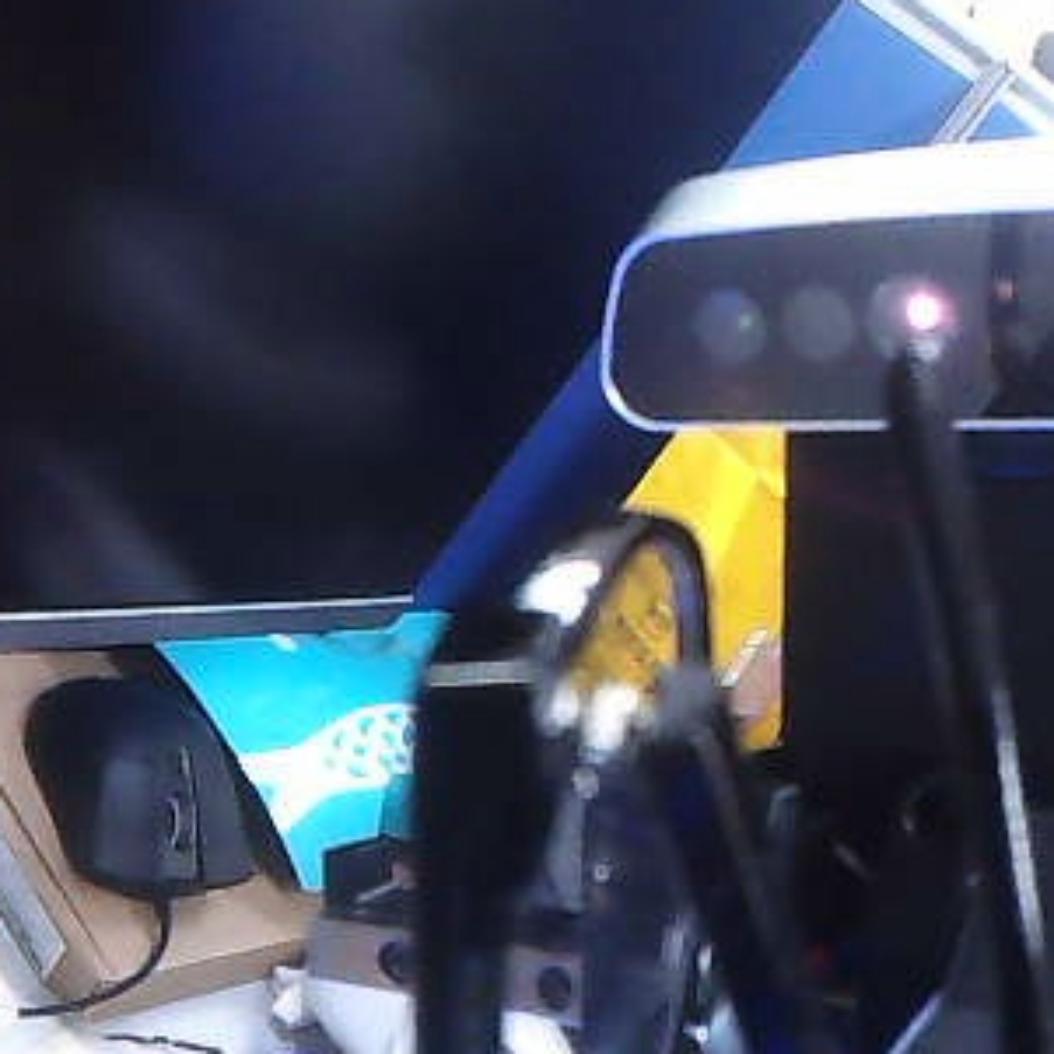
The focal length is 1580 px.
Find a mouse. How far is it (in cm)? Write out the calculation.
Pixel: (131, 765)
Edge pixels: (54, 814), (230, 755)
Size in the image = √((230 - 54)² + (814 - 755)²) = 186 px
Physical size ≈ 7.2 cm
Distance = focal length × physical size / size in the image = 1580 × 7.2 / 186 = 61.2 cm
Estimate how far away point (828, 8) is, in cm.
48.1
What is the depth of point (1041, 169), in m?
0.156
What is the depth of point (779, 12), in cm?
46.6
